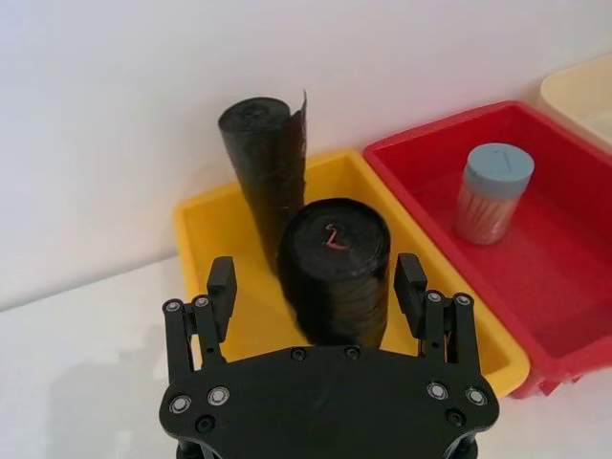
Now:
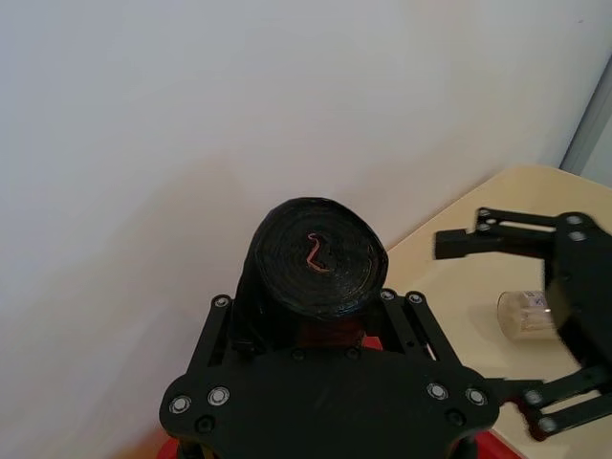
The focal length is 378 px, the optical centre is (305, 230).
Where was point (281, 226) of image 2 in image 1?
moved
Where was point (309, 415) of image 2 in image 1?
on the gripper
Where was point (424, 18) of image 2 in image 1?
out of view
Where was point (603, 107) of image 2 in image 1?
out of view
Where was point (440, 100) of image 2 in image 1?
out of view
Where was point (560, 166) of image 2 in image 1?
out of view
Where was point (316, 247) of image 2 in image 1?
moved
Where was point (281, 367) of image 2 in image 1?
on the gripper
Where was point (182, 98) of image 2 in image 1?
out of view
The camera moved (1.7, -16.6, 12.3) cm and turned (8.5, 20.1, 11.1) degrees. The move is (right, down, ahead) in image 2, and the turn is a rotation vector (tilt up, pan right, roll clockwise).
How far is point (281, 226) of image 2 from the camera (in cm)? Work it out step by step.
Same point in image 1: it moved, so can't triangulate
Depth by eye ≈ 14.4 cm
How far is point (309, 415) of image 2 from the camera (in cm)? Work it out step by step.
Same point in image 1: it moves with the camera, so can't triangulate
Depth by eye ≈ 10.3 cm
